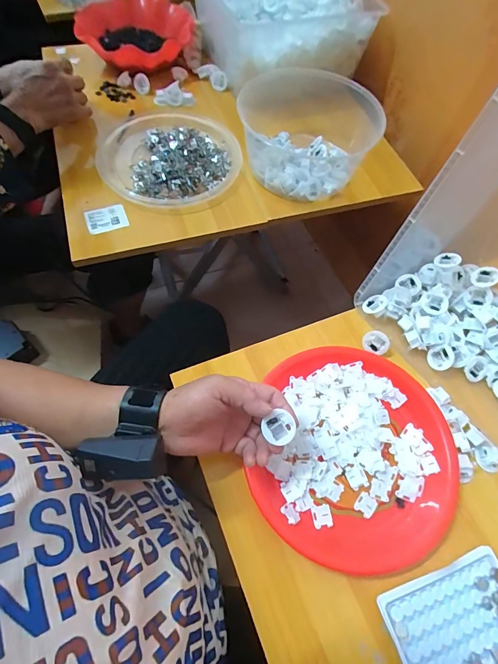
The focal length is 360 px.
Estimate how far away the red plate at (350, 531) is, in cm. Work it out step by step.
Endpoints: (351, 347), (351, 575)
Real span ≈ 25.3 cm
Span in pixels = 575 - 347 = 228 px
Distance from the camera = focal length × real span / span in pixels = 360 × 25.3 / 228 = 39.9 cm
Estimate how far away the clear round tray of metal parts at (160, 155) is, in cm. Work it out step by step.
Endpoints: (95, 161), (242, 161)
Real span ≈ 25.6 cm
Span in pixels = 242 - 95 = 147 px
Distance from the camera = focal length × real span / span in pixels = 360 × 25.6 / 147 = 62.7 cm
